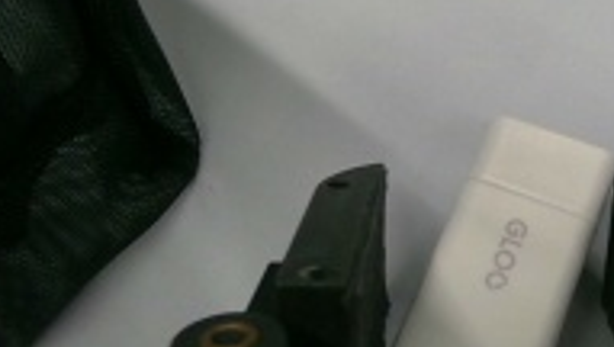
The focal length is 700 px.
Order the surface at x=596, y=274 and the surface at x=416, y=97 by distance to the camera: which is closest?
The surface at x=596, y=274.
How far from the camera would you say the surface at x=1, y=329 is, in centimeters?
Around 10.7 centimeters.
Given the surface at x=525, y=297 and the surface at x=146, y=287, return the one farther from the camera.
The surface at x=146, y=287.
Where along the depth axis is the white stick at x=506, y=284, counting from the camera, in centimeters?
Around 8.0 centimeters.
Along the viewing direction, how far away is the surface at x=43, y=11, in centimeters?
Around 8.6 centimeters.
